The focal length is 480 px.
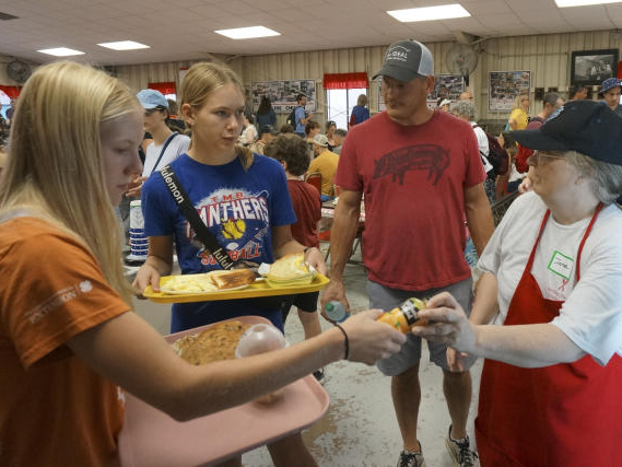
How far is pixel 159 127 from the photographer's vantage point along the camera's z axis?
11.3 feet

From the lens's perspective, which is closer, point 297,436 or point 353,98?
point 297,436

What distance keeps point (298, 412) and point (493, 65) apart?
1331cm

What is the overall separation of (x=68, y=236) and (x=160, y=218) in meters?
0.93

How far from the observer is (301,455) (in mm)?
1621

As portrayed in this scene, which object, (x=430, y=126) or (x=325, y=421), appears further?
(x=325, y=421)

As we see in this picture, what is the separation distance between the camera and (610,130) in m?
1.29

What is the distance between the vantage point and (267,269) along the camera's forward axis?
168 cm

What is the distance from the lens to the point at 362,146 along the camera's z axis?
7.26 ft

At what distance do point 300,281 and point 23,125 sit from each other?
93 centimetres

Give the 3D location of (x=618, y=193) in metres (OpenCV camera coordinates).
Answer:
(0.86, -0.11, 1.33)

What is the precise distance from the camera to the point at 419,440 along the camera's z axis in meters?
2.57

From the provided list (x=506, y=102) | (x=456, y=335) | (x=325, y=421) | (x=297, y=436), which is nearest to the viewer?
(x=456, y=335)

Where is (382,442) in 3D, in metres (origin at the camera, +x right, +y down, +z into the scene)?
(0.38, 1.11, 2.56)

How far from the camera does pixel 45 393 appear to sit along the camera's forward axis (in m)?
0.90

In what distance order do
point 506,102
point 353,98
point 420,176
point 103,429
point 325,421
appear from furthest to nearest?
point 353,98 → point 506,102 → point 325,421 → point 420,176 → point 103,429

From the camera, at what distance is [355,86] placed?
14.4 m

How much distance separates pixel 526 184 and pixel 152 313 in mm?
2642

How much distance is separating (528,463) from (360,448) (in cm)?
124

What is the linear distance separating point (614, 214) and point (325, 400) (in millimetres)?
947

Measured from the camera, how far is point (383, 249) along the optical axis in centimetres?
219

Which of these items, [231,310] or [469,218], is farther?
[469,218]

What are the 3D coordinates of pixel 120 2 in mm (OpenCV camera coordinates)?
(-3622, -4395, 9236)
